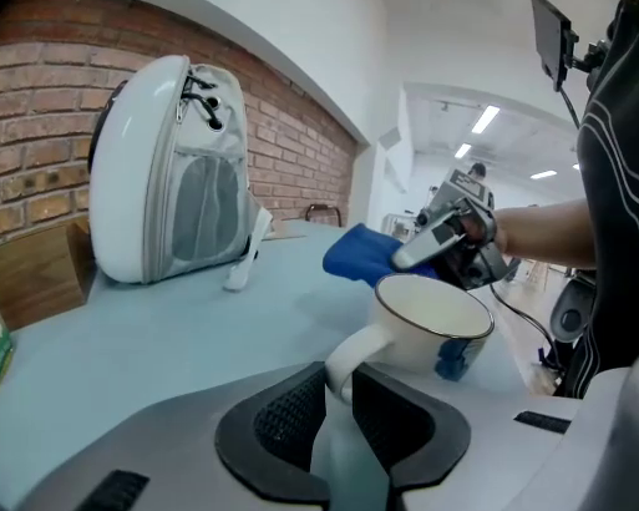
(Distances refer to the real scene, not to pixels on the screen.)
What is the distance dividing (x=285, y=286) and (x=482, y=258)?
0.281 m

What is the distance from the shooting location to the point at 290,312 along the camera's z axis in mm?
236

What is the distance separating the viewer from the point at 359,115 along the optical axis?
3.949ft

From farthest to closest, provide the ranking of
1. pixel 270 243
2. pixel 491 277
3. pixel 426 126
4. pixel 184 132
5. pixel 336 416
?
pixel 426 126 → pixel 270 243 → pixel 184 132 → pixel 491 277 → pixel 336 416

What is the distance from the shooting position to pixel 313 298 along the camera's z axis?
0.895 feet

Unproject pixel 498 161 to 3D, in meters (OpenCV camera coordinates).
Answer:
(4.685, -2.661, 3.523)

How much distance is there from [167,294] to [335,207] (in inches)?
54.79

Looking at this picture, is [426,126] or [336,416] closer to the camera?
[336,416]

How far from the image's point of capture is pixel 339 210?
1.635 m

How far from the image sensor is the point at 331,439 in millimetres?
93

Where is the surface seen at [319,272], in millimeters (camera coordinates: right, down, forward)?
(0, 33, 370)

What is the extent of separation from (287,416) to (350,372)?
0.043m

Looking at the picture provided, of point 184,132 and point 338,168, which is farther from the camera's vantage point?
point 338,168

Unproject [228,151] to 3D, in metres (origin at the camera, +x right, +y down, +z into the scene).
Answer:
(-0.150, -0.172, 0.280)

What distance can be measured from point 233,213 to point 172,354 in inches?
9.40

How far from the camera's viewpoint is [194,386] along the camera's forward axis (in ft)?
0.390

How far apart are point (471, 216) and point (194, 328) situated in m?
0.344

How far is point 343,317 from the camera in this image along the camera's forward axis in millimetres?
234

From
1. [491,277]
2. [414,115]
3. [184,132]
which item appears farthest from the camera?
[414,115]

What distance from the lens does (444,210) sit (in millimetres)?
210

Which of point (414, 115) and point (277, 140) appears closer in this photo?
point (277, 140)

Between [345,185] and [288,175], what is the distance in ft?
2.720

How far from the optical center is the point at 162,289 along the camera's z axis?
9.69 inches
